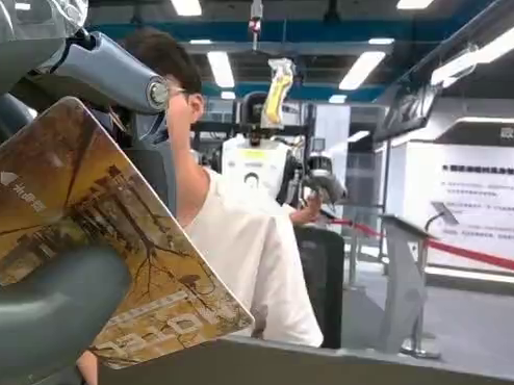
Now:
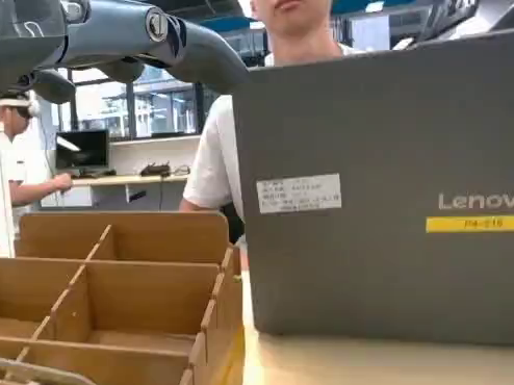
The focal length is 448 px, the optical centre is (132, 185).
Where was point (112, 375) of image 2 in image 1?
out of view
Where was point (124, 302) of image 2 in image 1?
out of view
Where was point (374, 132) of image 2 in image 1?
out of view
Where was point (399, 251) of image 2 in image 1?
out of view
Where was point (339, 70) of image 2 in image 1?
[243, 351]
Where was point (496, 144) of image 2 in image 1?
out of view
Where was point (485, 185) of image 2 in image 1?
out of view
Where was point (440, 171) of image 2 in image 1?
out of view
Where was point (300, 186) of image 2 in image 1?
out of view
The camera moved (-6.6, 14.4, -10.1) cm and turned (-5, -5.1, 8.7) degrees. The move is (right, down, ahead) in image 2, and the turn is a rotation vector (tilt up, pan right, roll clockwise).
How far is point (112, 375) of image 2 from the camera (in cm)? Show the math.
In image 1: out of view, so can't triangulate
Depth by eye ≈ 25.3 cm
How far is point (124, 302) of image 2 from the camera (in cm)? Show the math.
In image 1: out of view, so can't triangulate
Depth by eye ≈ 32.4 cm
